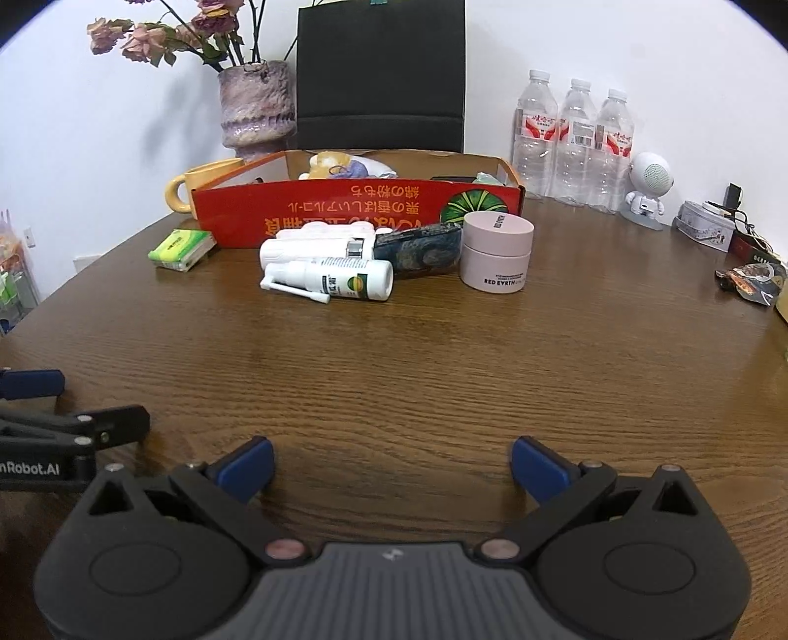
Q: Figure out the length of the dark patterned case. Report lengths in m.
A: 0.063 m
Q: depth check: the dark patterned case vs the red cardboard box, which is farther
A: the red cardboard box
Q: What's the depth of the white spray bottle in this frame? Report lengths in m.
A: 0.243 m
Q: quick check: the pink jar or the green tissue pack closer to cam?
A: the pink jar
